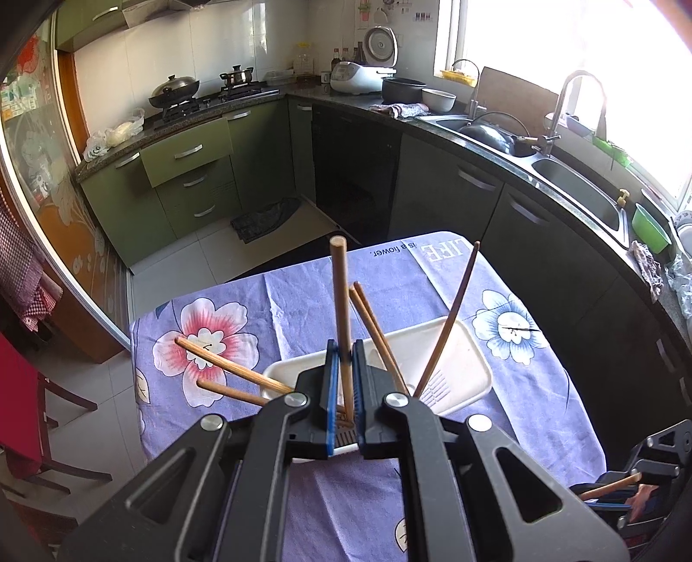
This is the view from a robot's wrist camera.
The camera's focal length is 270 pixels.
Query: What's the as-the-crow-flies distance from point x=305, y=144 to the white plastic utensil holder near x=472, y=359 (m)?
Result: The actual distance between point x=305, y=144 and the white plastic utensil holder near x=472, y=359 is close to 1.475 m.
